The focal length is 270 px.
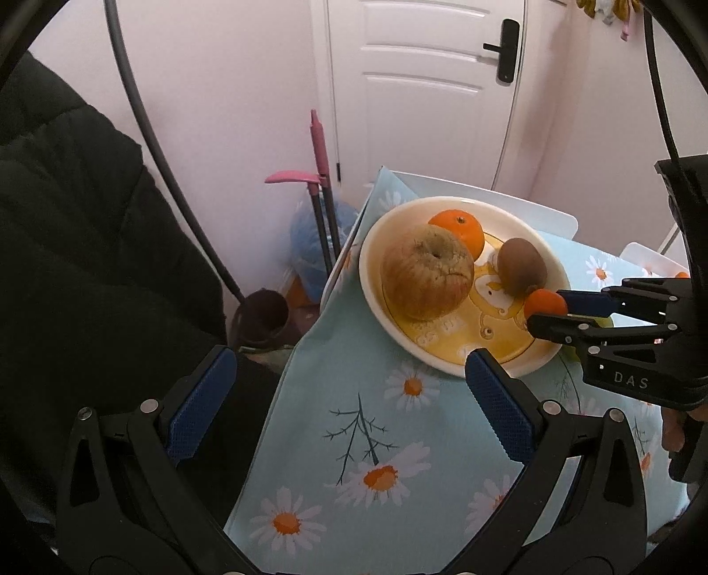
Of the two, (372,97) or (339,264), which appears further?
(372,97)

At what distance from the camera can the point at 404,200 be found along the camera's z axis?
0.296 metres

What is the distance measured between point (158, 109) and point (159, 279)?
362 millimetres

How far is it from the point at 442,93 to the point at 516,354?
1050mm

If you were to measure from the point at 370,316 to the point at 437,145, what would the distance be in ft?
3.519

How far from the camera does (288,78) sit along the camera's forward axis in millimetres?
762

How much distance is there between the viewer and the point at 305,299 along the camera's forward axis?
110.6cm

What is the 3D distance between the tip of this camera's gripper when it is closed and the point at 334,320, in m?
0.076

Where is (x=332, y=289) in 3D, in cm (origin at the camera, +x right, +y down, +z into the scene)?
(-1.5, 1.3, 20.0)

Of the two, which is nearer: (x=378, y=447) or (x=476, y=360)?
(x=476, y=360)

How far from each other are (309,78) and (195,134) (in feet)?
2.087

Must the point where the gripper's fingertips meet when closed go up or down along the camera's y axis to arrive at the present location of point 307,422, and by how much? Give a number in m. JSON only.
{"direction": "down", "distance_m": 0.072}

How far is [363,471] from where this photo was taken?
0.479ft

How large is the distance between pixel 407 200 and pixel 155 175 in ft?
1.596

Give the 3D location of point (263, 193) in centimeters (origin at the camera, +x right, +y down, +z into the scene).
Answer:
(-29.4, -25.4, 84.2)

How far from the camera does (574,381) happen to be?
16.7 cm

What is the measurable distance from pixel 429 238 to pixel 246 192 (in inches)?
28.07

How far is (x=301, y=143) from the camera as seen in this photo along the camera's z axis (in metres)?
0.992

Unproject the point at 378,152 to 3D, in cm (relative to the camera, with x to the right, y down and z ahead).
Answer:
(11.9, -54.3, 117.1)

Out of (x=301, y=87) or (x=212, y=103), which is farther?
(x=301, y=87)

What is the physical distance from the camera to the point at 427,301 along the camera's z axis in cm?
17.3

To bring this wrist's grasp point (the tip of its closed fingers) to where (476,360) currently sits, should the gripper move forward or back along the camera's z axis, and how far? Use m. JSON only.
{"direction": "back", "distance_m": 0.032}

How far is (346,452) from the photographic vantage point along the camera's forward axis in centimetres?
15.5

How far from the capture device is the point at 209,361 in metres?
0.088

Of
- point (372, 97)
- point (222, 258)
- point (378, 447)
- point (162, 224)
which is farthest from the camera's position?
point (372, 97)

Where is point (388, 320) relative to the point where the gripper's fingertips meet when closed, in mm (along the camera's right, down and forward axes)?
(25, -1, 53)

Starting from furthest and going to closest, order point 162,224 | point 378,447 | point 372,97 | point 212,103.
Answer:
1. point 372,97
2. point 212,103
3. point 162,224
4. point 378,447
